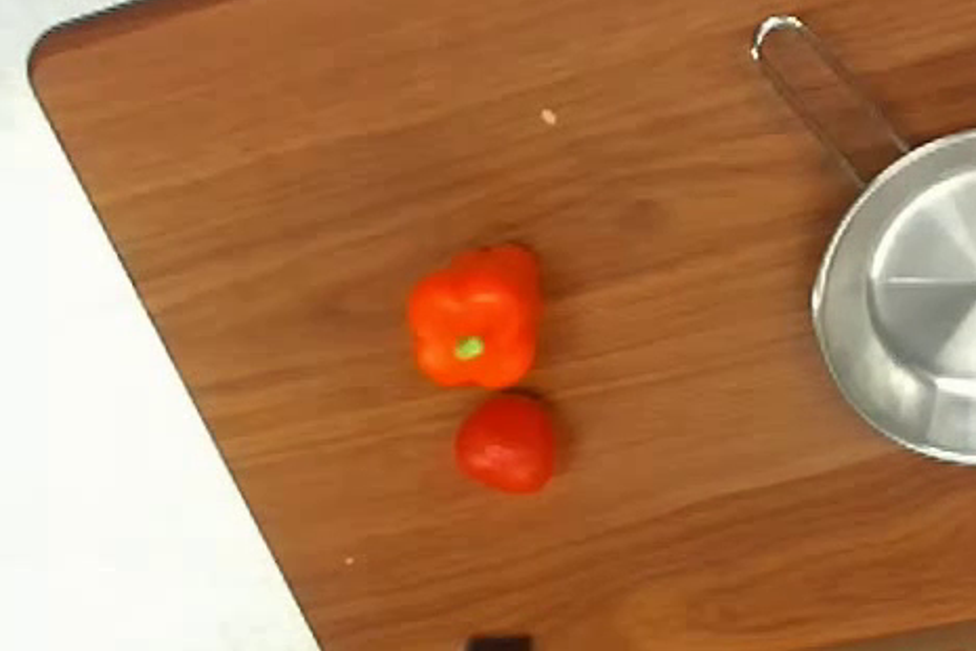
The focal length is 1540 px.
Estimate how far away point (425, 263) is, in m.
0.607
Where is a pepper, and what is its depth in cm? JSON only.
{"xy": [477, 297], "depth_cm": 54.7}
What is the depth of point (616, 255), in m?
0.598
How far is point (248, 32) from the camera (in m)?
0.562
